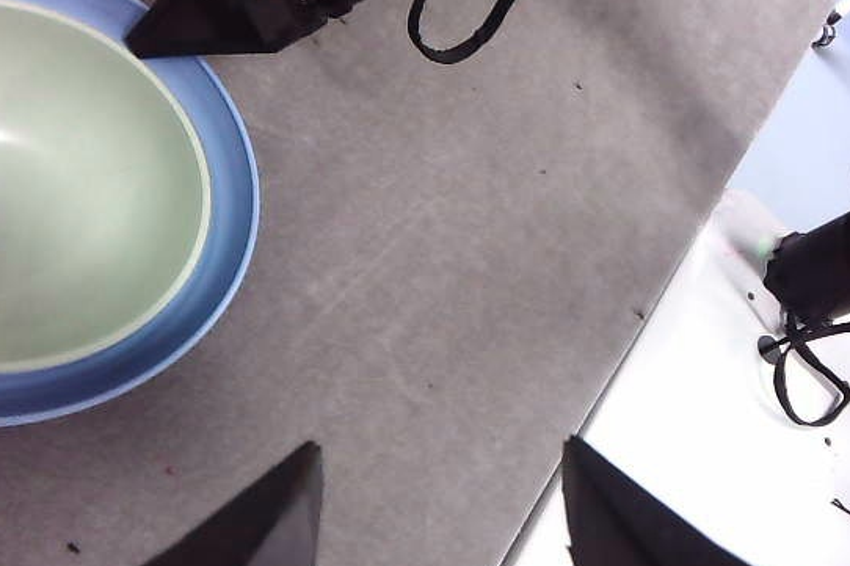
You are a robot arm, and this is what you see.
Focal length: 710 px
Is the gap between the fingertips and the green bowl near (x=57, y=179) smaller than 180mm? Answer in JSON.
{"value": false}
